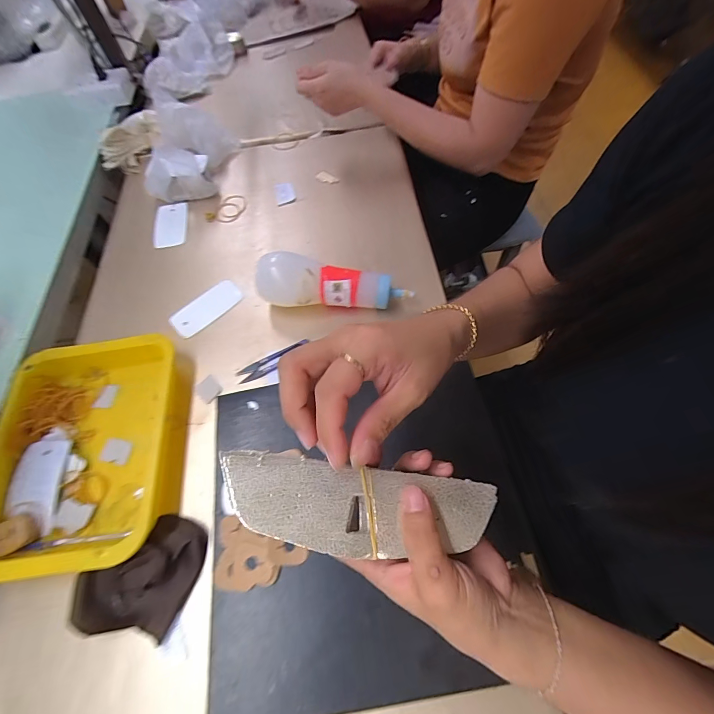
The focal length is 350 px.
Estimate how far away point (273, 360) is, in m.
0.458
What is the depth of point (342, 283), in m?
0.447
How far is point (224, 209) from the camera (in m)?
0.614
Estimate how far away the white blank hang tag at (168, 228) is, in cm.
60.2
